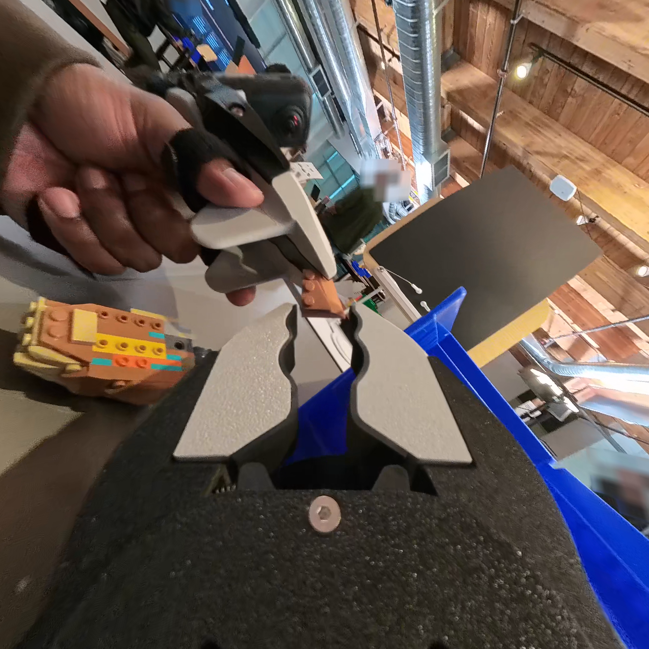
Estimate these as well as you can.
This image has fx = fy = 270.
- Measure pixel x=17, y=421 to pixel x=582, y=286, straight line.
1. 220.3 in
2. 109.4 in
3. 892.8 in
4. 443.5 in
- 1. 220.3 in
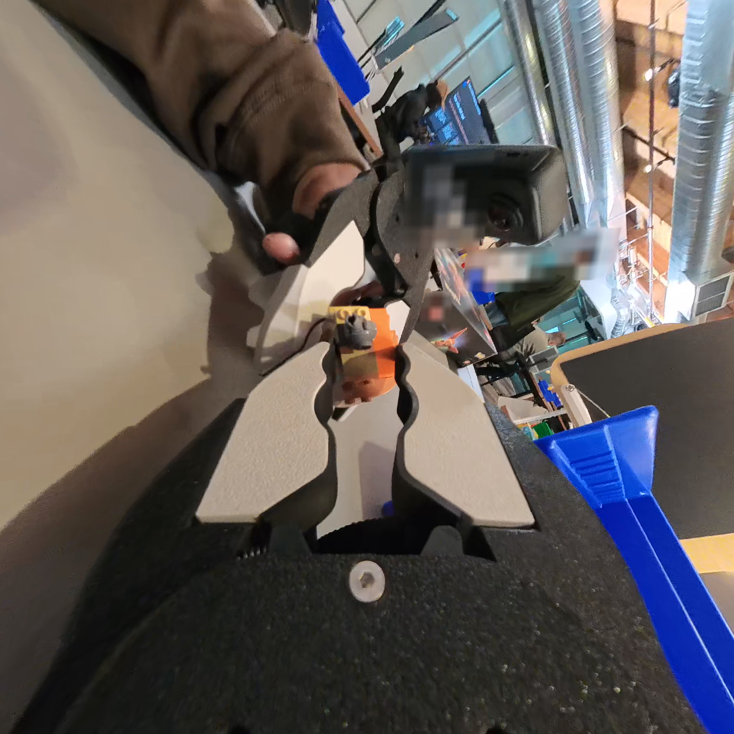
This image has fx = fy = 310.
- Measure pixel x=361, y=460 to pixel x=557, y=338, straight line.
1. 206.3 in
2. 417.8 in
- 1. 206.3 in
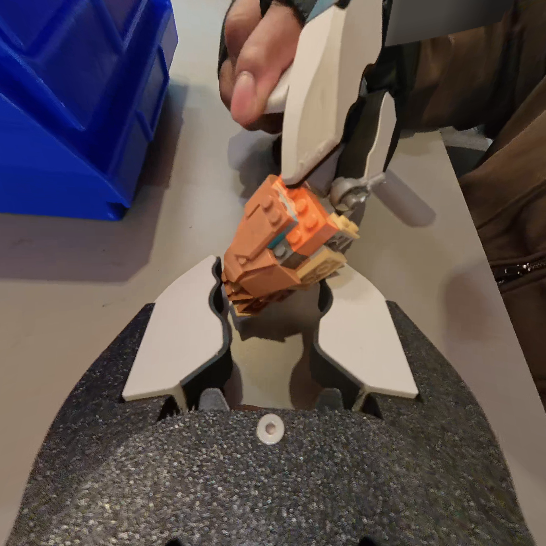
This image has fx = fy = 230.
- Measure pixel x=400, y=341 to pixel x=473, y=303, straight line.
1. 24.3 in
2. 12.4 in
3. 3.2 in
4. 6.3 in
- 4. 6.3 in
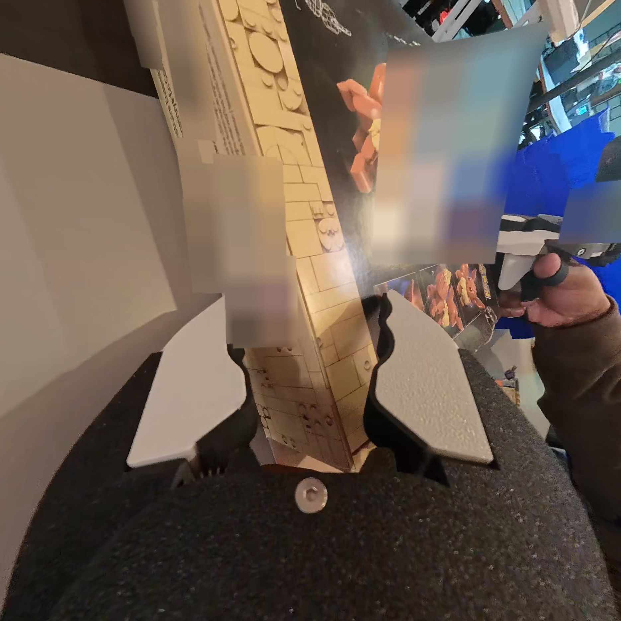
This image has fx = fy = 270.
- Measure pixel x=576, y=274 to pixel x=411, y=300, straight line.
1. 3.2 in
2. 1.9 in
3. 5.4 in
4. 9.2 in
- 4. 9.2 in
